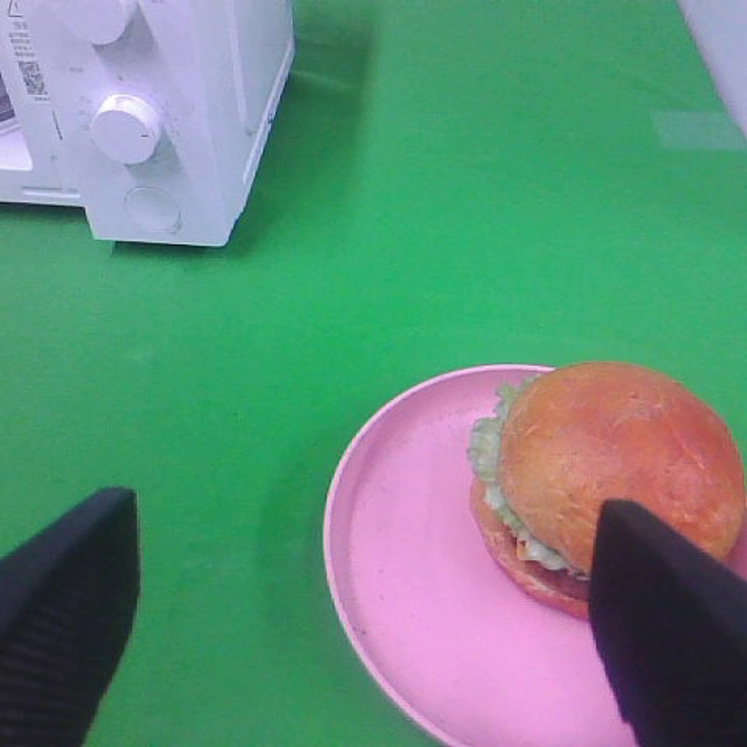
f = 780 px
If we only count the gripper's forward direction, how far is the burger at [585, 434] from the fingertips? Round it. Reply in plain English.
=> The gripper's remaining advance to be level with the burger at [585, 434] is 17 cm.
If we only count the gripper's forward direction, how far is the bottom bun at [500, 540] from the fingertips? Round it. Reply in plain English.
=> The gripper's remaining advance to be level with the bottom bun at [500, 540] is 19 cm.
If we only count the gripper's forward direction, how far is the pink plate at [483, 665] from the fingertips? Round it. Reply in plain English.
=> The gripper's remaining advance to be level with the pink plate at [483, 665] is 16 cm.
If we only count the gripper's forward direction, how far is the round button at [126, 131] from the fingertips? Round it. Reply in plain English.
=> The gripper's remaining advance to be level with the round button at [126, 131] is 36 cm.
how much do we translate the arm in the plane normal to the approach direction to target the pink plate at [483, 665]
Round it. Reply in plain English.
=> Centering the claw on the pink plate at [483, 665] means moving it 5 cm right and 18 cm down.
